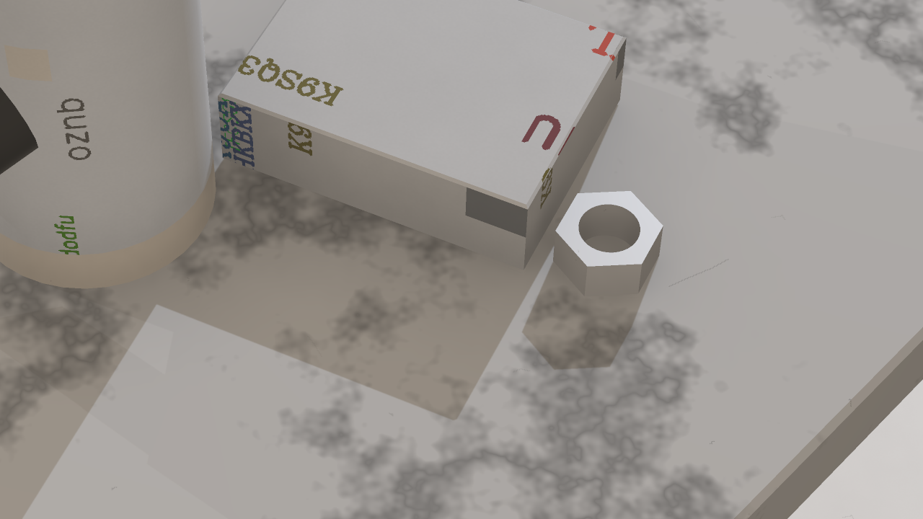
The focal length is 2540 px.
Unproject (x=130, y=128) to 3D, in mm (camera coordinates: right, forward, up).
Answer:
(-84, 648, 33)

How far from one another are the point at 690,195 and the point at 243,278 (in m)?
0.129

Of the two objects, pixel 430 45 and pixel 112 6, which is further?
pixel 430 45

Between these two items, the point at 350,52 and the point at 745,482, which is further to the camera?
the point at 350,52

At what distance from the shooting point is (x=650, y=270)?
700 millimetres

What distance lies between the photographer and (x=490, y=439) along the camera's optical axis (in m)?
0.666

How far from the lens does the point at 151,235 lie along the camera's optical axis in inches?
26.96

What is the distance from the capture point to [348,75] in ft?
2.316

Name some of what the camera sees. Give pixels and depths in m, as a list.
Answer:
- nut (608, 221): 0.704 m

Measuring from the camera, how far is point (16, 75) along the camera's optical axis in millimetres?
626

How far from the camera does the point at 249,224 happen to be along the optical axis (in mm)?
708

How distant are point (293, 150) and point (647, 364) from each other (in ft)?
0.378

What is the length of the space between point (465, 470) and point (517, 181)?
0.081 metres

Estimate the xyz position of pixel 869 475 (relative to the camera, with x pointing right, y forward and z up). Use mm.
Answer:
(245, 1525, -130)

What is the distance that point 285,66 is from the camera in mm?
707

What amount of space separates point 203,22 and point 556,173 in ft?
0.419

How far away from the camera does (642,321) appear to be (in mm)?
691

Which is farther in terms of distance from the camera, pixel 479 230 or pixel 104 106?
pixel 479 230
